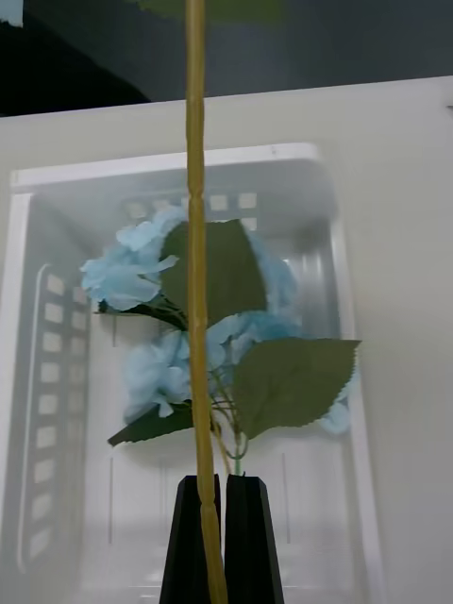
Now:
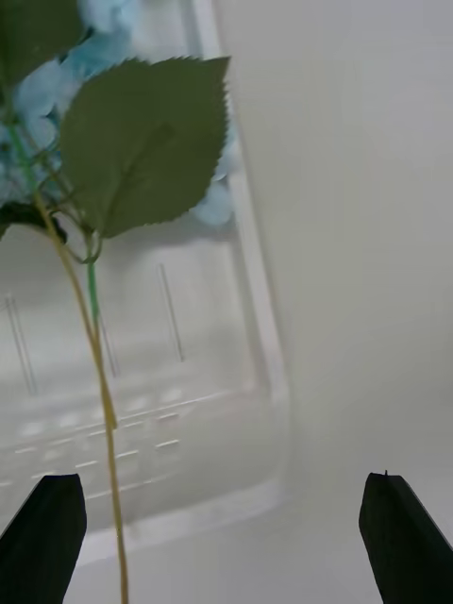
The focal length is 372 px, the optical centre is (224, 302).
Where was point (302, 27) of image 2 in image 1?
[418, 276]
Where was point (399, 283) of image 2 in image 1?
out of view
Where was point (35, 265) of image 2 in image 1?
[187, 435]
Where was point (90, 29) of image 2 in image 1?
[266, 302]
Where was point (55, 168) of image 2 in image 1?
[223, 383]
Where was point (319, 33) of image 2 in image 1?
[432, 281]
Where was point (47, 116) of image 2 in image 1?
[222, 344]
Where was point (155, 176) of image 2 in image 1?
[293, 397]
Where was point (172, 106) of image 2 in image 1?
[315, 359]
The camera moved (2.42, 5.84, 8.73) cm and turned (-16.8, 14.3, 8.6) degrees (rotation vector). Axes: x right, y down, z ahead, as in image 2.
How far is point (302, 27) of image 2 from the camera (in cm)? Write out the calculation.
In image 1: (418, 276)
Lens distortion: small
With the camera's turn undone = (418, 276) rotated by (16.8, -14.3, -8.6) degrees = (307, 146)
Disparity in y = 146 - 27 = 119 px
Pixels from centre = 146 - 302 = -156 px
Depth = (focal length · move down - pixels from centre · move ahead) / disparity = (372 · 5.84 - (-156) · 8.73) / 119 = (2172.48 - (-1361.88)) / 119 = 3534.36 / 119 = 29.7 cm
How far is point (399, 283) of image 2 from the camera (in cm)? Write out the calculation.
In image 1: out of view, so can't triangulate
Depth by eye ≈ 30.9 cm
